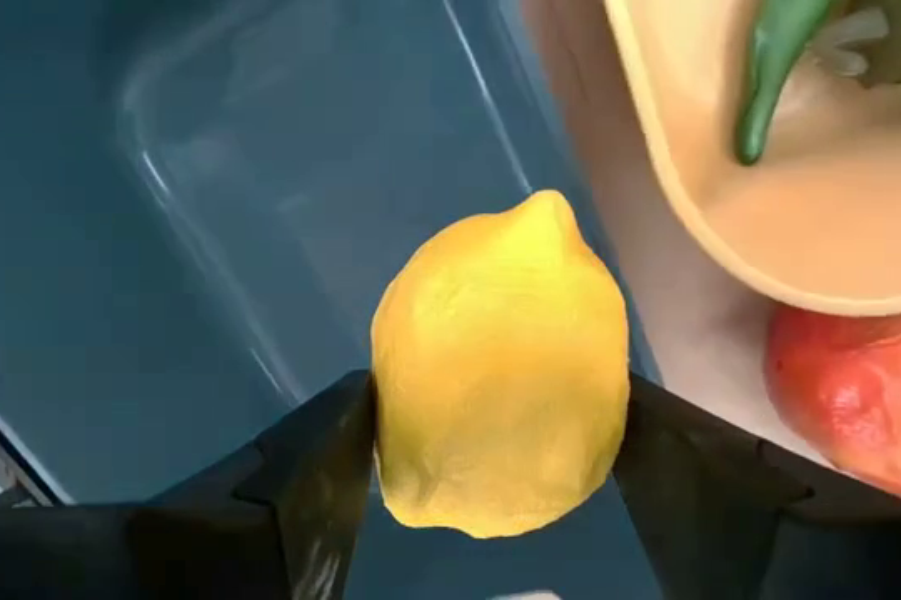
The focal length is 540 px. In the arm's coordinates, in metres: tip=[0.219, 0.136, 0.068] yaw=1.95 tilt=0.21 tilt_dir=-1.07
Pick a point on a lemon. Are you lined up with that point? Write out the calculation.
Lemon: pixel (501, 387)
Where the gripper would land: (491, 394)
Gap right in the picture ≈ 0.004 m
Gap up in the picture ≈ 0.015 m
Picture right, in the arm's axes = (cos(yaw), sin(yaw)) = (cos(1.95), sin(1.95)) = (-0.370, 0.929)
Picture up, in the arm's axes = (-sin(yaw), cos(yaw)) = (-0.929, -0.370)
Move = gap right · picture right + gap up · picture up = 0.004 · (-0.370, 0.929) + 0.015 · (-0.929, -0.370) = (-0.015, -0.002) m
Goal = tip + move = (0.219, 0.136) + (-0.015, -0.002) = (0.204, 0.134) m
Distance to move = √((-0.015)² + (-0.002)²) = 0.015 m
Lined up (within 0.02 m)? 0.015 < 0.02, so yes
